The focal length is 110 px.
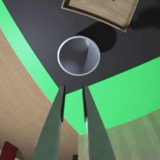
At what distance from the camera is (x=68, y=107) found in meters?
0.402

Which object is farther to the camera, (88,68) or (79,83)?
(79,83)

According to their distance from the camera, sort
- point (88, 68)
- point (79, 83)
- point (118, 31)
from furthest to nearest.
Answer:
point (79, 83) > point (118, 31) > point (88, 68)

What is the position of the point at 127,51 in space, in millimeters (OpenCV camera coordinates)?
(136, -80, 282)

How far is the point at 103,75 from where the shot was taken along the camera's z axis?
1.064 ft

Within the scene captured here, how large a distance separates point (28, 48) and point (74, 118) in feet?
1.067

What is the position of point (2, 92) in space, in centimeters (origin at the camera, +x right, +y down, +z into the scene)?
(-102.5, 16.5, 117.9)

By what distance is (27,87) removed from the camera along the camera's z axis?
1138mm

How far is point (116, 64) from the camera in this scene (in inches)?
11.96

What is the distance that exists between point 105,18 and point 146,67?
20.9cm

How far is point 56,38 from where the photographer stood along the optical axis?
10.27 inches

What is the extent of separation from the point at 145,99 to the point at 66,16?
16.64 inches

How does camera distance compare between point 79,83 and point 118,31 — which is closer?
point 118,31

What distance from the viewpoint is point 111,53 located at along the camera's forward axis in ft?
0.934

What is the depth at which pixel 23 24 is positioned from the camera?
0.233 metres

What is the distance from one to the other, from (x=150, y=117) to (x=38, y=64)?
53.7 centimetres

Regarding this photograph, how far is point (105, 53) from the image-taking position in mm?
285
